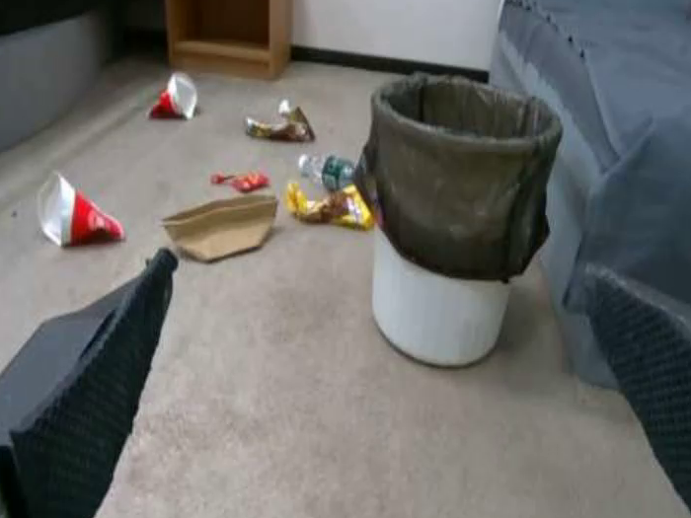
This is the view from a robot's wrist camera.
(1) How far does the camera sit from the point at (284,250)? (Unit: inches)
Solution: 34.3 inches
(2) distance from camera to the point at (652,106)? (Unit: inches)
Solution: 22.2 inches
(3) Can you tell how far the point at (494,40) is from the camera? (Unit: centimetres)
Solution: 185.3 centimetres
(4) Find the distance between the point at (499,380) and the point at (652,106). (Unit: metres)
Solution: 0.313 metres
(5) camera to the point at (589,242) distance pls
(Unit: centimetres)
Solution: 55.6 centimetres
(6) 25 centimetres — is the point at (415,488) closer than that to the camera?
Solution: nope
